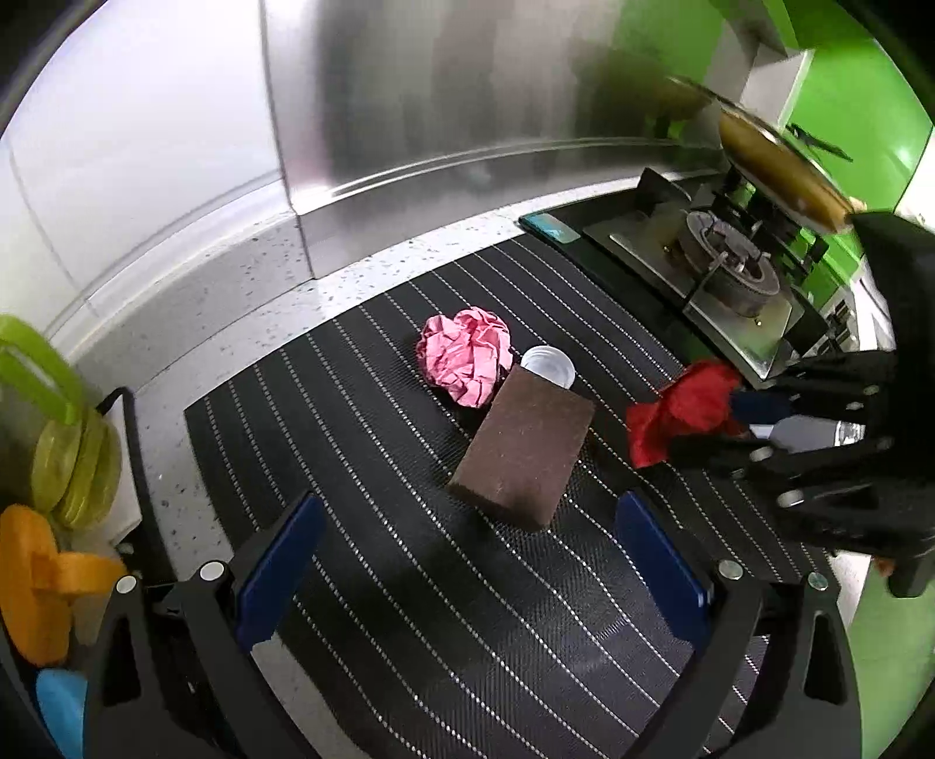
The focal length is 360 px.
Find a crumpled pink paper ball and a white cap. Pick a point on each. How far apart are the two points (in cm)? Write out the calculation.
Crumpled pink paper ball: pixel (465, 357), depth ≈ 18.7 cm
White cap: pixel (550, 365), depth ≈ 20.4 cm
Difference across the image ≈ 4.9 cm
Depth difference = 20.4 − 18.7 = 1.7 cm
Straight-line distance = √(difference across the image² + depth difference²) = √(4.9² + 1.7²) = 5.2 cm
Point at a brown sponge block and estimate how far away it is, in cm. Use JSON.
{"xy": [526, 444], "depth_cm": 16.4}
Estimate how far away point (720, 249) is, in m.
0.260
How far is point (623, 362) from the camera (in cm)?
22.8
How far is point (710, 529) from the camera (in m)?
0.173
